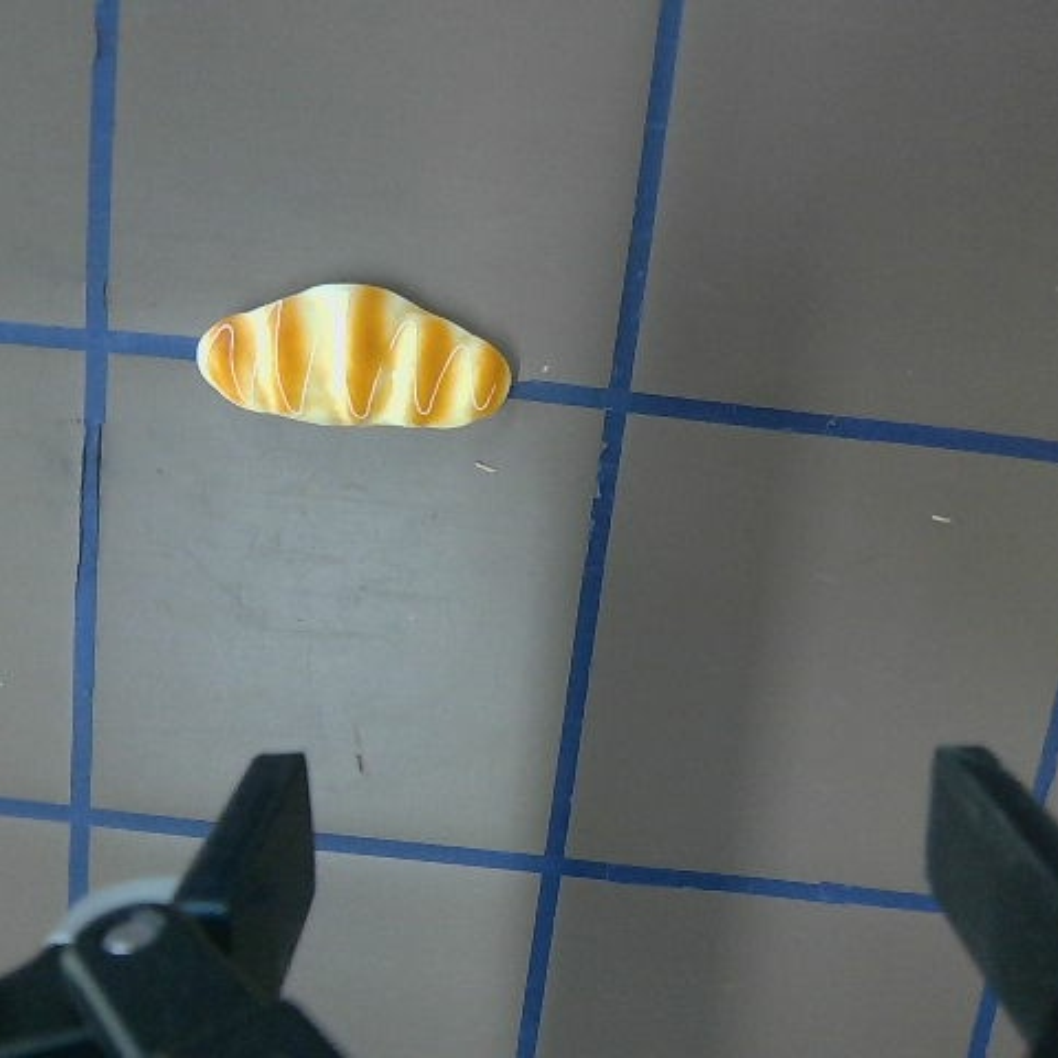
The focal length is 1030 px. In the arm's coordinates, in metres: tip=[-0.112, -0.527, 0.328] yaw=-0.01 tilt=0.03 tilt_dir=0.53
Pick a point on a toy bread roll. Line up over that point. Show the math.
Toy bread roll: at (355, 362)
Spot straight below the gripper: (565, 475)
Error right in the picture ≈ -0.090 m
Error up in the picture ≈ 0.055 m
Picture right, in the arm's axes = (cos(yaw), sin(yaw)) = (cos(-0.01), sin(-0.01)) = (1.000, -0.010)
Picture up, in the arm's axes = (-sin(yaw), cos(yaw)) = (0.010, 1.000)
Move = error right × picture right + error up × picture up = -0.090 × (1.000, -0.010) + 0.055 × (0.010, 1.000) = (-0.089, 0.056) m
Goal = tip + move = (-0.112, -0.527) + (-0.089, 0.056) = (-0.201, -0.471) m
Length of the move = √((-0.089)² + 0.056²) = 0.105 m
Lined up already (within 0.02 m)? 0.105 ≥ 0.02, so no
